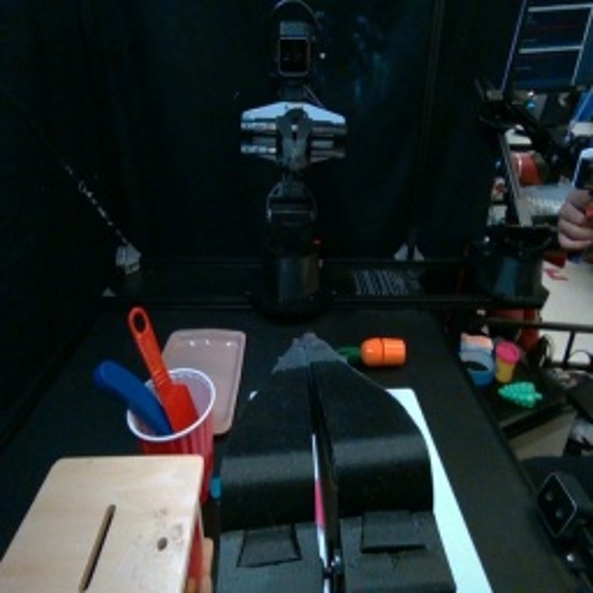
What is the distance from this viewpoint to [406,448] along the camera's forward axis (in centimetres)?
7.5

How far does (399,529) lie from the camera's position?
71 millimetres

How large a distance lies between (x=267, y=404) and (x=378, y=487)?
3.4 cm

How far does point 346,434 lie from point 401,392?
0.539 metres

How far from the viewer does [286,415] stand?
89 mm

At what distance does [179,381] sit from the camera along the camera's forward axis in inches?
18.22

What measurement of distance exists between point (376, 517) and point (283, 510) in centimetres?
1.9

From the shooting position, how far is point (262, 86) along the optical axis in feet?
2.738

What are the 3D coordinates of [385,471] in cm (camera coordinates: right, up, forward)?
(1.8, -2.6, 7.2)

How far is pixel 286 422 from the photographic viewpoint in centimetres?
8.6

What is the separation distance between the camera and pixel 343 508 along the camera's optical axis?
0.253ft

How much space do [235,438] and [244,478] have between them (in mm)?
10

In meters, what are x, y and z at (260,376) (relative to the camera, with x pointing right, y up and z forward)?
(-0.062, -0.102, 0.622)

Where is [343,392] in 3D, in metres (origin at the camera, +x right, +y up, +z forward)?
(0.013, -0.020, 0.100)

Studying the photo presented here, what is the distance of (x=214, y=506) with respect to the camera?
70mm

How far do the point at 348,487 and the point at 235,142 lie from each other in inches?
34.29

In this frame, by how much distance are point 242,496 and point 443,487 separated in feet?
0.131

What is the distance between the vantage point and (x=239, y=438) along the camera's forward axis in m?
0.081
